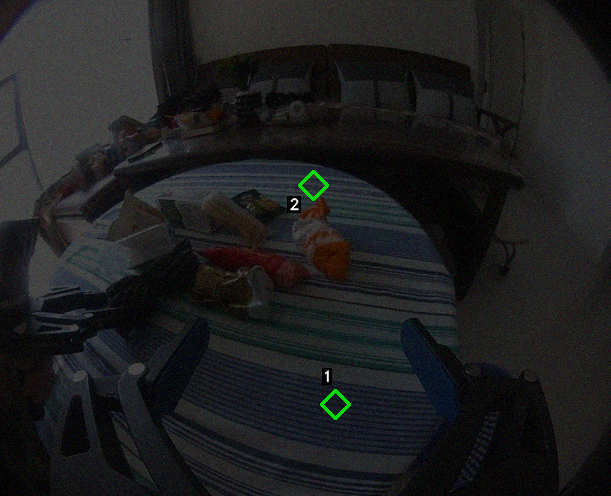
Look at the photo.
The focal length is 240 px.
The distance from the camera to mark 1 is 143 millimetres.
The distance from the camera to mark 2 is 398 millimetres.
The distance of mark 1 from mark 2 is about 341 millimetres.
